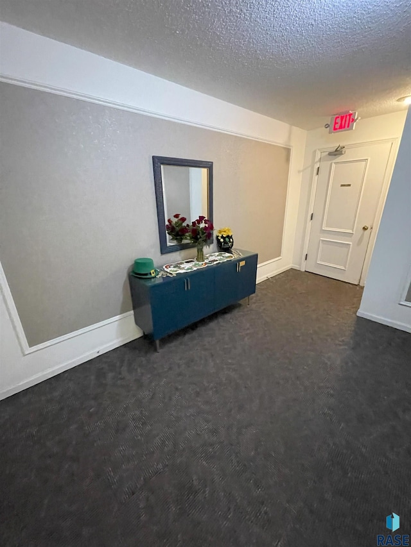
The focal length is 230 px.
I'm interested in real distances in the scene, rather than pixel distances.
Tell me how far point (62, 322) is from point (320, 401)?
213 cm

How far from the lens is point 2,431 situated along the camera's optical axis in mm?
1490

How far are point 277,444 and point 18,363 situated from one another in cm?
195

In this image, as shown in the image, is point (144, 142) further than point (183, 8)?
Yes

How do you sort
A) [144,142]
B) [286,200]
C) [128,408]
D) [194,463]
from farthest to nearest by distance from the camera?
[286,200], [144,142], [128,408], [194,463]

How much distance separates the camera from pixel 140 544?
1010 mm

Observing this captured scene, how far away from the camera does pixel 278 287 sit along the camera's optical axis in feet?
11.6

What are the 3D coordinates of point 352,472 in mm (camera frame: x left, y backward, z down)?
(-816, -1259, 1102)

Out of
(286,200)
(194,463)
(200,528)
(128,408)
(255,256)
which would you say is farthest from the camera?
(286,200)

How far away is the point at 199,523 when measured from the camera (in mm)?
1074

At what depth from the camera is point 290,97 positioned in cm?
238

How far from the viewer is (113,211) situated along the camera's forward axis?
1979 millimetres

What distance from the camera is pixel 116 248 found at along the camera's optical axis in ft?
6.80

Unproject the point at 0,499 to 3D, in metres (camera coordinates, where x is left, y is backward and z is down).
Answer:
(1.05, -1.17, 1.16)

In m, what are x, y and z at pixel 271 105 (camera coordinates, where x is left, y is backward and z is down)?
(-0.76, -2.61, -1.93)

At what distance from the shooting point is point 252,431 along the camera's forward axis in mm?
1478

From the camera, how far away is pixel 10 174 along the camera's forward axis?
149cm

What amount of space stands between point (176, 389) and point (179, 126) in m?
2.39

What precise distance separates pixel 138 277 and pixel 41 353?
0.97 metres

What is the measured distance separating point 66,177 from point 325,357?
2.65 metres

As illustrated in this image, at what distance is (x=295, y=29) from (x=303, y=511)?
2.66 metres

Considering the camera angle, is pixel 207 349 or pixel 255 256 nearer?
pixel 207 349
